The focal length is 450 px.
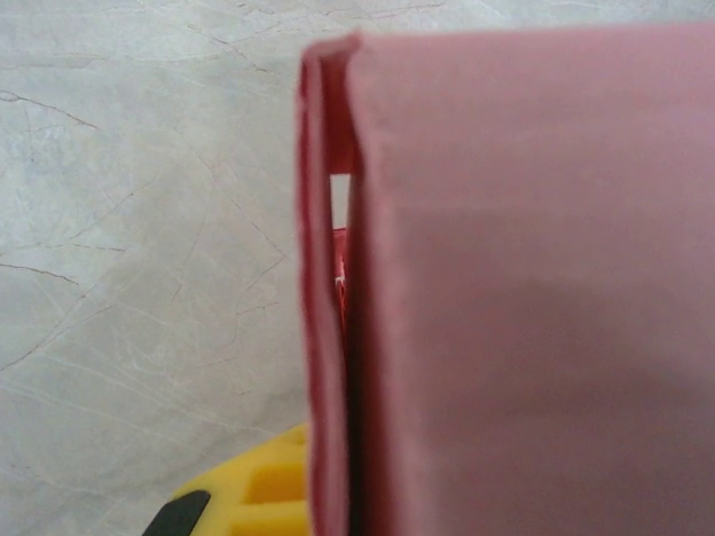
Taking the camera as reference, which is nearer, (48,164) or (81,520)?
(81,520)

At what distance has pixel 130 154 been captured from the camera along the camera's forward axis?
151mm

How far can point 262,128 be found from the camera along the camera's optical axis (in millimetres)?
158

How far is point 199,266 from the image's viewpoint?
14.4 cm

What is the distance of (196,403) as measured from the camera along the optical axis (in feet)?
0.44

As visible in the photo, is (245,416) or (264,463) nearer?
(264,463)

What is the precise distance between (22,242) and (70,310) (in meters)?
0.03

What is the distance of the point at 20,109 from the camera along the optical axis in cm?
15.2

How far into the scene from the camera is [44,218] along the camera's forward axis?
0.14 meters

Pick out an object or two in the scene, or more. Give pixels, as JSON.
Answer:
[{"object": "box", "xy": [540, 281]}]

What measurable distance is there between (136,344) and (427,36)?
0.15 meters

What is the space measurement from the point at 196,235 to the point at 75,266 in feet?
0.13

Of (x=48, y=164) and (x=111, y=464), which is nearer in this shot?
(x=111, y=464)

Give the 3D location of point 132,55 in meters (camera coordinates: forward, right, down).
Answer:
(0.161, -0.082, -0.077)

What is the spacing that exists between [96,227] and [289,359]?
76 millimetres

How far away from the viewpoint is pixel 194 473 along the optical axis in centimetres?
12.8

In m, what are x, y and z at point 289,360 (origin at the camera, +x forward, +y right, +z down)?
(0.139, -0.021, 0.029)

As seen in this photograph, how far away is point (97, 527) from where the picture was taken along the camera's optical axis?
4.81 inches
